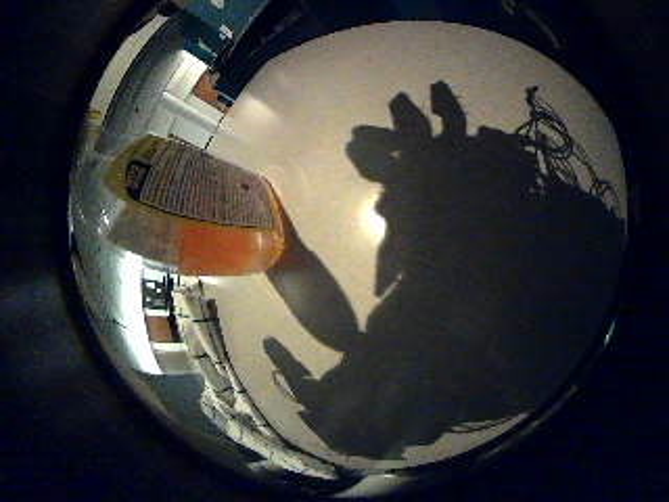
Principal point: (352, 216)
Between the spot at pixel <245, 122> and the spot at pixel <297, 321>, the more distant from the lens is the spot at pixel <245, 122>.
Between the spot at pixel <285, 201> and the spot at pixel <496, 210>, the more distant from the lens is the spot at pixel <285, 201>.
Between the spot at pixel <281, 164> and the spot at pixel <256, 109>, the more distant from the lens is the spot at pixel <256, 109>.
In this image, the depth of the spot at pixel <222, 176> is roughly 7.0 centimetres.
